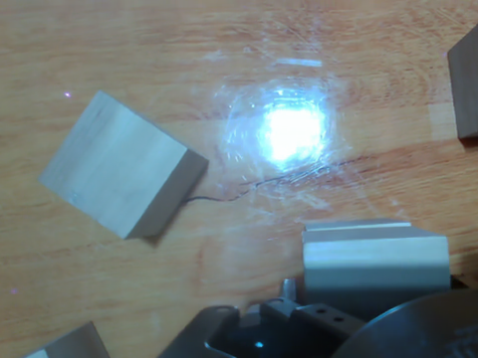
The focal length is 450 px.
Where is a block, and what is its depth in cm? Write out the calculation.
Pixel: (122, 170)
Opposite edges: (68, 134), (177, 207)
Apparent size = sqrt((177 - 68)^2 + (207 - 134)^2) = 131 px
Real size: about 7.8 cm
Depth = focal length * real size / apparent size = 450 * 7.8 / 131 = 26.8 cm
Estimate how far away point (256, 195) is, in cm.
30.4
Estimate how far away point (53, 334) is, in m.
0.299
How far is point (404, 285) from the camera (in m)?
0.187
